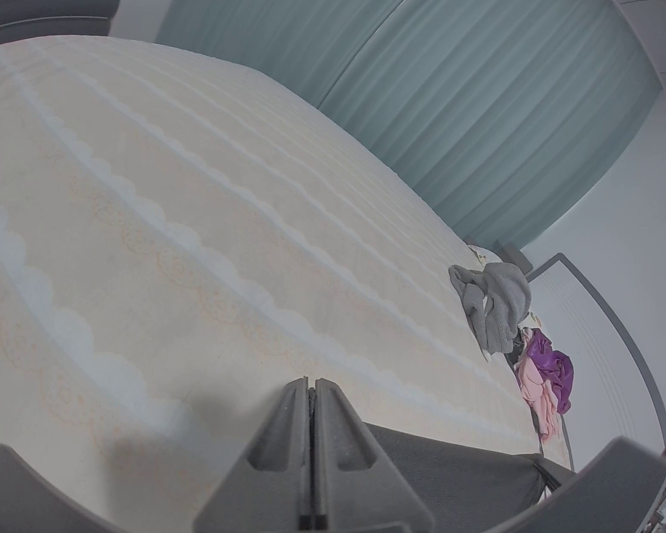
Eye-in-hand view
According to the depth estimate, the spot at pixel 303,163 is 30.6 centimeters from the camera.
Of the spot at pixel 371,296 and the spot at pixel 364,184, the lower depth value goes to the spot at pixel 371,296.
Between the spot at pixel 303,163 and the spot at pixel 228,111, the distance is 14.1 centimeters.
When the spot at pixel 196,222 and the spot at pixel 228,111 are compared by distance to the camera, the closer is the spot at pixel 196,222.
